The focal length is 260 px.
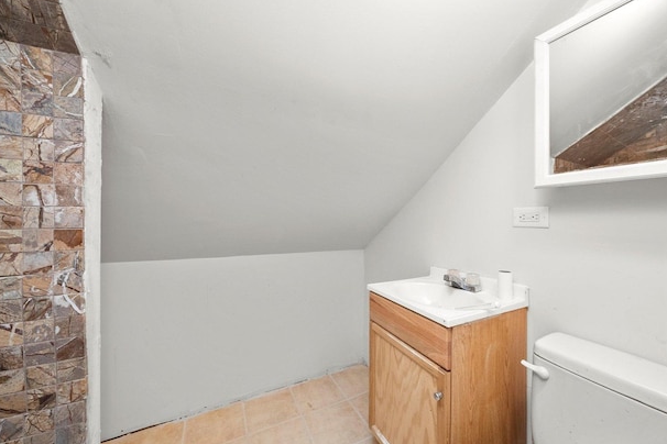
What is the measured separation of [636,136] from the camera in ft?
2.51

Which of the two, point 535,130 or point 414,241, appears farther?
point 414,241

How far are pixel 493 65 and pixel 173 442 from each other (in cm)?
244

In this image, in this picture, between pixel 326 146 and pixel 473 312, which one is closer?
pixel 473 312

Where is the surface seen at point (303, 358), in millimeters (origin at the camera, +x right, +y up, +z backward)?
(-221, -1032, -1956)

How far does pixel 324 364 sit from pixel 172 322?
1.12 m

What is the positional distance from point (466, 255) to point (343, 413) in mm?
1247

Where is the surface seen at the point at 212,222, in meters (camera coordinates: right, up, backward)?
(-0.66, 0.00, -1.46)

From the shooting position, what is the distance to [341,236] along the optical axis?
6.29 ft

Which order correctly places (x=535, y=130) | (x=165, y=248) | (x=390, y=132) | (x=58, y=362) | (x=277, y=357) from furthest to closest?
(x=277, y=357) > (x=165, y=248) > (x=390, y=132) > (x=535, y=130) > (x=58, y=362)

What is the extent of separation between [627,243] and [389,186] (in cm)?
101

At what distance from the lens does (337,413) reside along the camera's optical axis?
5.37 ft

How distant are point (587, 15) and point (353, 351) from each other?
229cm

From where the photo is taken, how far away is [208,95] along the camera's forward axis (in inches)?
36.8

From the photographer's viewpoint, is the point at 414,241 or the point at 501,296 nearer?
the point at 501,296

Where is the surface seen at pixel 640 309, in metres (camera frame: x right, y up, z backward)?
(0.98, -0.28, -0.79)

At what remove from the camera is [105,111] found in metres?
0.93

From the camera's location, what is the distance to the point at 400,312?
1118mm

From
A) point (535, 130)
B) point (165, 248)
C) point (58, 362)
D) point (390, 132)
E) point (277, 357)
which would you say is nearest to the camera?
point (58, 362)

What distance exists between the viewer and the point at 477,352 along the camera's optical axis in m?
0.93

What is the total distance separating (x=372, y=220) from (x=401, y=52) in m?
1.10

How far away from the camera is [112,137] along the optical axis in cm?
99

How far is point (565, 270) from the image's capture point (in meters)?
0.96
